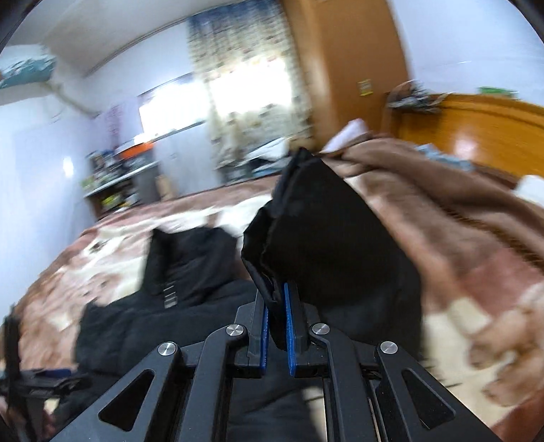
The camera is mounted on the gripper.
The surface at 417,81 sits 80 cm from the camera.
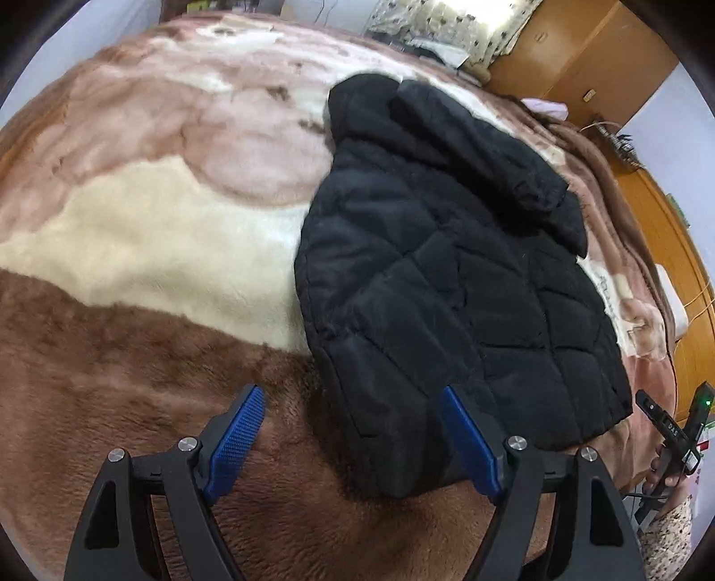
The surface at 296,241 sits 21 cm from the camera.
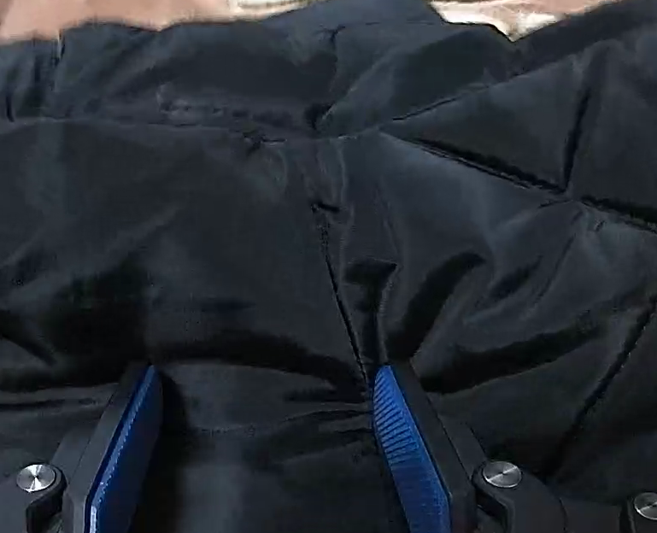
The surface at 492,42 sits 14 cm from the camera.
